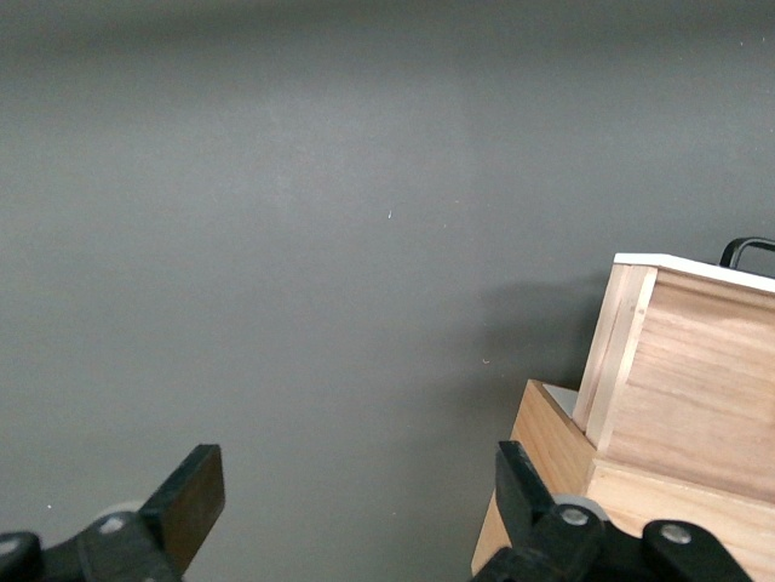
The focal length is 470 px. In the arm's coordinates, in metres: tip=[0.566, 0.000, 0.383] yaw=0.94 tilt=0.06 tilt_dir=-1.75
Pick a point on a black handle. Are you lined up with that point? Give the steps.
Black handle: pixel (739, 245)
Where the gripper would land: (401, 310)
Gap right in the picture ≈ 0.286 m
Gap up in the picture ≈ 0.074 m
Picture right, in the arm's axes = (cos(yaw), sin(yaw)) = (cos(0.94), sin(0.94)) = (0.590, 0.808)
Picture up, in the arm's axes = (-sin(yaw), cos(yaw)) = (-0.808, 0.590)
Move = gap right × picture right + gap up × picture up = 0.286 × (0.590, 0.808) + 0.074 × (-0.808, 0.590) = (0.109, 0.275) m
New position = tip + move = (0.566, 0.000) + (0.109, 0.275) = (0.675, 0.275) m
Distance to move = √(0.109² + 0.275²) = 0.296 m
Lined up (within 0.02 m)? 0.296 ≥ 0.02, so no
